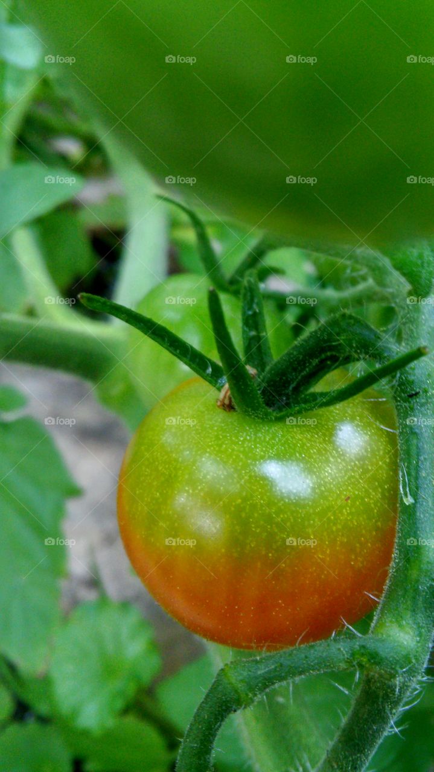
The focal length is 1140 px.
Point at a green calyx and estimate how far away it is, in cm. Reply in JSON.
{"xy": [259, 364], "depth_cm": 13.2}
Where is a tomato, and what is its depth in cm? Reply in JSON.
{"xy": [262, 515], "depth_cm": 11.9}
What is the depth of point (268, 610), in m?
0.121
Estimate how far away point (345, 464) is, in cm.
12.2
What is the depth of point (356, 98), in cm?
9.4
